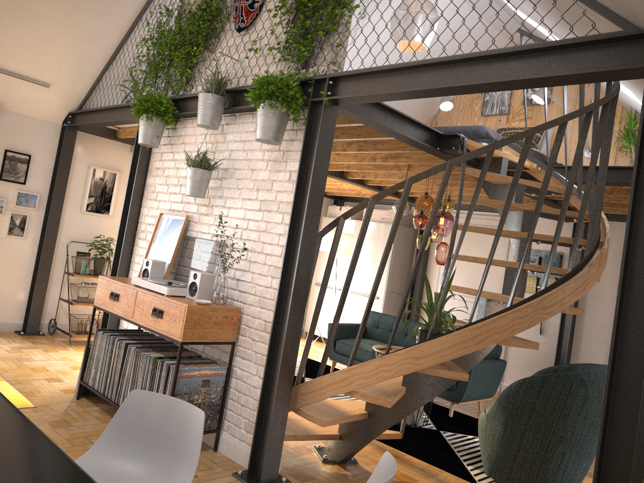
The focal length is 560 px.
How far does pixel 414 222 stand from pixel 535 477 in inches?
95.3

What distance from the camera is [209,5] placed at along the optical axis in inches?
181

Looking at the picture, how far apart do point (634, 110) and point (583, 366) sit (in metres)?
3.29

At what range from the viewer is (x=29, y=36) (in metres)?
5.36

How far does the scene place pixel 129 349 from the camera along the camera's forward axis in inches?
153

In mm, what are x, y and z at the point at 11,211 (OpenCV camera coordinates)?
(-3366, -67, 6043)

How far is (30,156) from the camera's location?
614 centimetres

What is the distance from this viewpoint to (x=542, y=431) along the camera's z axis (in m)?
3.68

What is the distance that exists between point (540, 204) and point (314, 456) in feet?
7.52

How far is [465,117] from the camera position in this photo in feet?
27.2

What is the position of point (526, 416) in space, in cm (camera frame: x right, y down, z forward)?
(137, 133, 374)

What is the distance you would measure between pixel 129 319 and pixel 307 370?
10.4 ft

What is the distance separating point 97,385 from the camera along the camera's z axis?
13.5ft

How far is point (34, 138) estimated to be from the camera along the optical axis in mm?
6170

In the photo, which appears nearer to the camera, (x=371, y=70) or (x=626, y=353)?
(x=626, y=353)

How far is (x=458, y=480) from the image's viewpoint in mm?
3909

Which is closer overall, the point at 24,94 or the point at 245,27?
the point at 245,27

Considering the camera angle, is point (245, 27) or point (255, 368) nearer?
point (255, 368)

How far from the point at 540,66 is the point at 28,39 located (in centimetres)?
488

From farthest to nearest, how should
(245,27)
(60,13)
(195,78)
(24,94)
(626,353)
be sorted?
(24,94)
(60,13)
(195,78)
(245,27)
(626,353)

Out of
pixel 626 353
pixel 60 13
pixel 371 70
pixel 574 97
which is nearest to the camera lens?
pixel 626 353

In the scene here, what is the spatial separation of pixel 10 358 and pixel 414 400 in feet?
12.4

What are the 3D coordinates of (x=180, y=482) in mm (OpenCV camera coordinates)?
(-429, 801, 1686)
